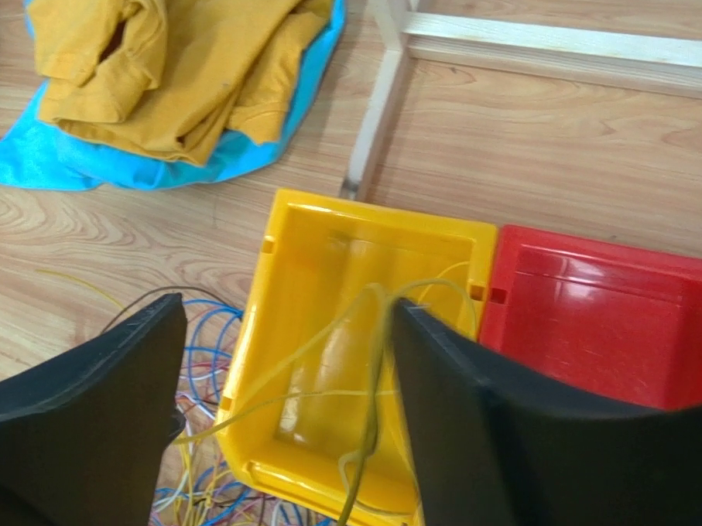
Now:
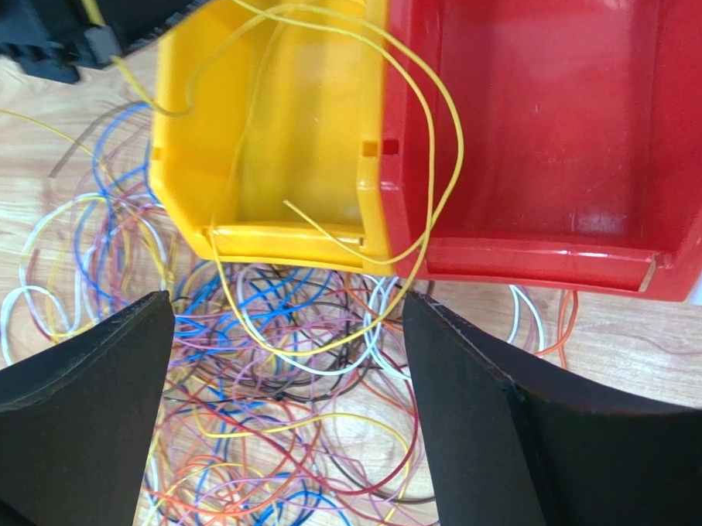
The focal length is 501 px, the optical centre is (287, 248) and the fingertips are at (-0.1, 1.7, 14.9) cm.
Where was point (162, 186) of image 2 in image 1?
[226, 433]
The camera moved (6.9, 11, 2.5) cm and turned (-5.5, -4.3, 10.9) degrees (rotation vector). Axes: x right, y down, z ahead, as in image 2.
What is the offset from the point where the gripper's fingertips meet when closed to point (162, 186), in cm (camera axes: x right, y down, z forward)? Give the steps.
Same point in image 1: (226, 433)
Lens distortion: small
Without the rotation = (226, 433) rotated by (5.5, 4.3, -10.9) degrees = (295, 384)
Parallax in y = 384 - 186 = 198 px
Pixels from centre = 384 - 248 = 136 px
Depth = (focal length * move down - pixels from centre * move ahead) / parallax = (501 * 11 - 136 * 2.5) / 198 = (5511 - 340) / 198 = 5171 / 198 = 26.1 cm
Right of the camera = (x - centre x) * depth / focal length = (162 - 287) * 26.1 / 501 = -6.5 cm
Down from the camera = (y - centre y) * depth / focal length = (186 - 248) * 26.1 / 501 = -3.2 cm
From the fingertips = (right, down, depth) - fingertips = (-6.5, -3.2, 26.1) - (-0.1, 1.7, 14.9) = (-6.4, -4.9, 11.2) cm
If I closed now, would that point be between the fingertips? no
